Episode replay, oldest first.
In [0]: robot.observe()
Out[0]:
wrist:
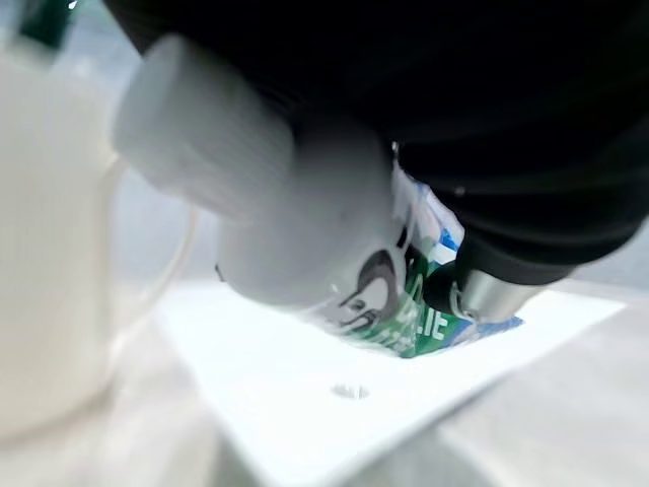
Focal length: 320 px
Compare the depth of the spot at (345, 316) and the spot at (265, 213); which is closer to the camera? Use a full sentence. Comparing how far the spot at (345, 316) and the spot at (265, 213) are from the camera, the nearer is the spot at (265, 213).
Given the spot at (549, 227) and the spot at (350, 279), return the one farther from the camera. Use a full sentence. Given the spot at (549, 227) and the spot at (350, 279), the farther one from the lens is the spot at (350, 279).
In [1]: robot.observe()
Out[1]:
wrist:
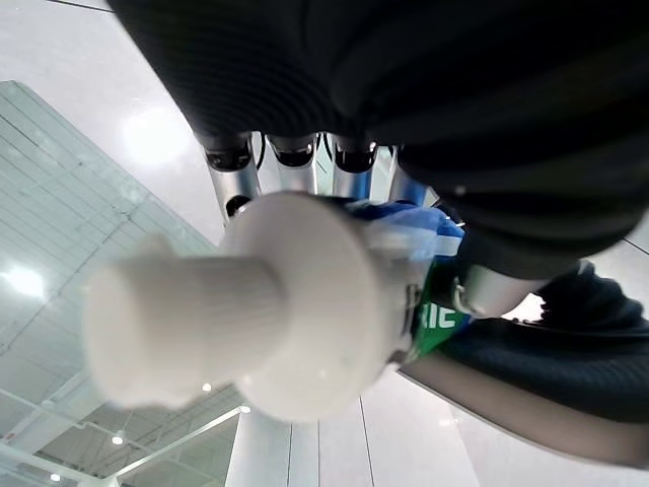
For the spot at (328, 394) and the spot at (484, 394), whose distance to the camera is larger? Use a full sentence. Ranking the spot at (328, 394) and the spot at (484, 394) by depth, the farther comes out as the spot at (484, 394).
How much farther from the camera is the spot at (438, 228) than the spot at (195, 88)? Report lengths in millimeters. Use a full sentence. The additional distance from the camera to the spot at (438, 228), beyond the spot at (195, 88), is 68 mm.
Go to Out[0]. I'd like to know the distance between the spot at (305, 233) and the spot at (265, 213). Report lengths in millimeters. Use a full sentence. In the real scene, the spot at (305, 233) and the spot at (265, 213) are separated by 10 mm, point to point.
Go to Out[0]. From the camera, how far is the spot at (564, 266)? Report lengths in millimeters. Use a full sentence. The estimated depth of the spot at (564, 266) from the camera is 83 mm.
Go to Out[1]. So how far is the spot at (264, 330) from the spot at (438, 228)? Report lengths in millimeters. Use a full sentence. The straight-line distance between the spot at (264, 330) and the spot at (438, 228) is 98 mm.
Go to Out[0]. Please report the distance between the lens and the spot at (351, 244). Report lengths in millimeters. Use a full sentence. The estimated depth of the spot at (351, 244) from the camera is 83 mm.
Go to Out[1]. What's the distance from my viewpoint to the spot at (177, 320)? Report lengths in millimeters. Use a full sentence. The scene depth at the spot at (177, 320) is 63 mm.
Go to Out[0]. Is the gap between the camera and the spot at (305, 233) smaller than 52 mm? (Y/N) N
